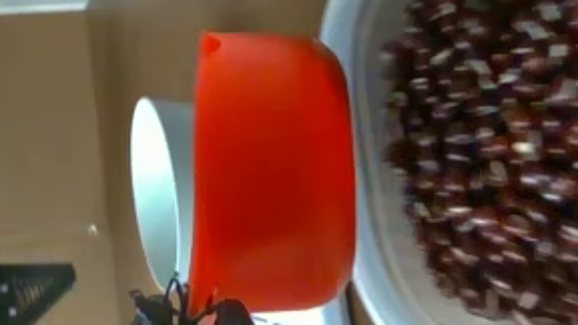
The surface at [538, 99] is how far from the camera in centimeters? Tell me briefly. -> Maybe 16.7 cm.
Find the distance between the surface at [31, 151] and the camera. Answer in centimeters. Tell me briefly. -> Approximately 112.4 cm.
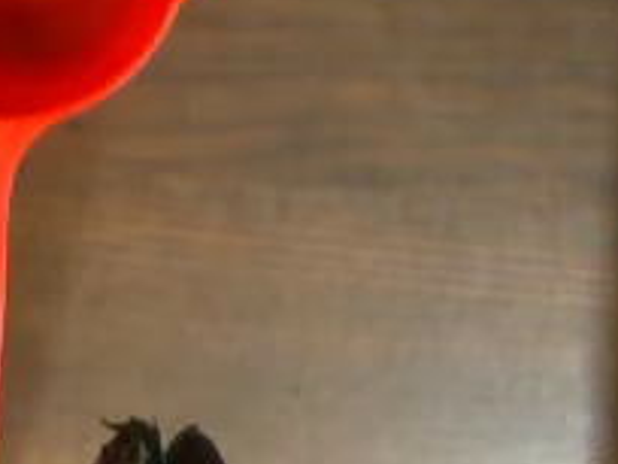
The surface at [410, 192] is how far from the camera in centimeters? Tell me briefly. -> Maybe 19.6 cm.
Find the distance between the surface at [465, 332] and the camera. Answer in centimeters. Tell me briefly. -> Approximately 20.3 cm.
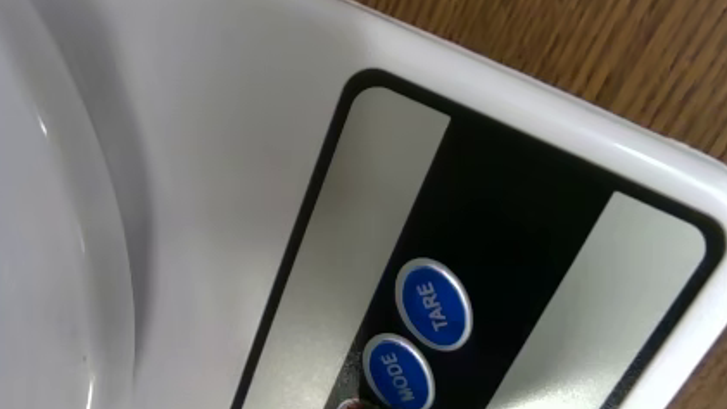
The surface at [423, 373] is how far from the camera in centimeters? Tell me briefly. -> Maybe 8.8 cm.
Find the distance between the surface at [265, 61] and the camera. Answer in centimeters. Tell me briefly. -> Approximately 8.4 cm.
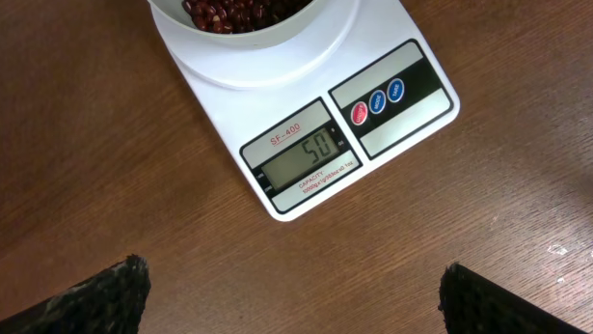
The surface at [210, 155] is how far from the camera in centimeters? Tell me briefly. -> Maybe 24.2 cm.
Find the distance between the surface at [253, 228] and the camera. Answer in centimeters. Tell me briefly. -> Approximately 23.6 cm.
